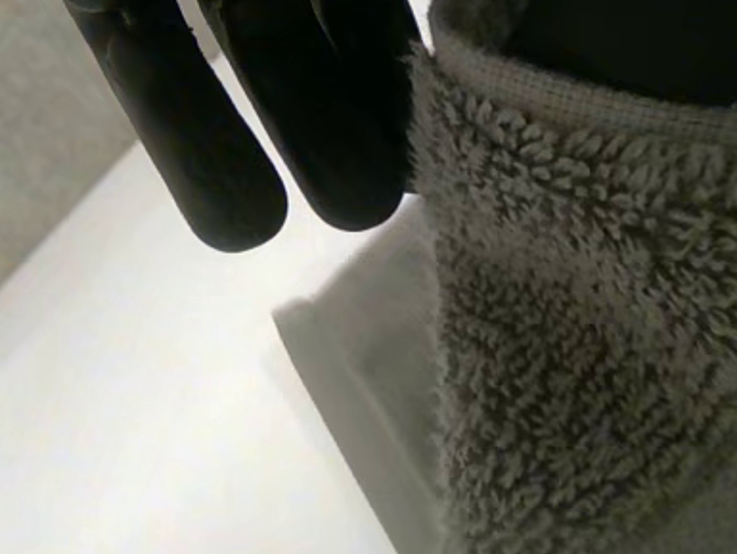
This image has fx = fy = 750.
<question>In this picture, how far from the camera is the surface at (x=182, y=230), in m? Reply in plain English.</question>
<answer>The surface at (x=182, y=230) sits 0.463 meters from the camera.</answer>
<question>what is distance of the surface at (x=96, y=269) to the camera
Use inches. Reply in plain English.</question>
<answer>In camera coordinates, the surface at (x=96, y=269) has a depth of 20.5 inches.</answer>
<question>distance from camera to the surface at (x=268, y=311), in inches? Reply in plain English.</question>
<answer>The range from the camera to the surface at (x=268, y=311) is 13.3 inches.</answer>
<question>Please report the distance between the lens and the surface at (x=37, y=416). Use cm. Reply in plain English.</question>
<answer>In this image, the depth of the surface at (x=37, y=416) is roughly 44.1 centimeters.</answer>
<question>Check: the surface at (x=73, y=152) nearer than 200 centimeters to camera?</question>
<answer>yes</answer>
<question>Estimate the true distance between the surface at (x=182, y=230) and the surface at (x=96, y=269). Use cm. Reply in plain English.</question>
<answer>In the real scene, the surface at (x=182, y=230) and the surface at (x=96, y=269) are separated by 9.4 centimeters, point to point.</answer>
